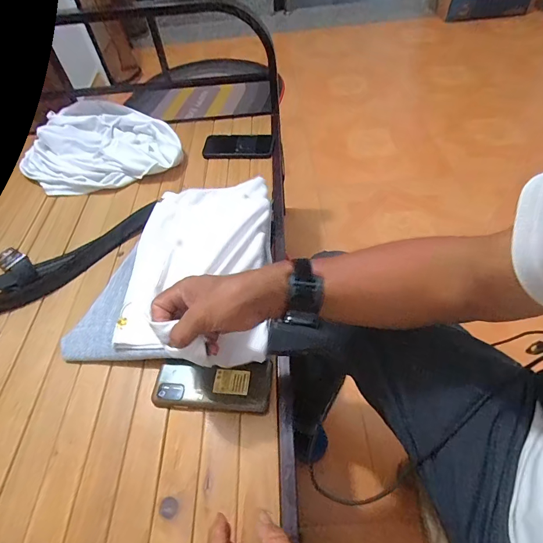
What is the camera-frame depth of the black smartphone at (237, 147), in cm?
82.7
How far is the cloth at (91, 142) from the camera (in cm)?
84.2
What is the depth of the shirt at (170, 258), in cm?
57.2
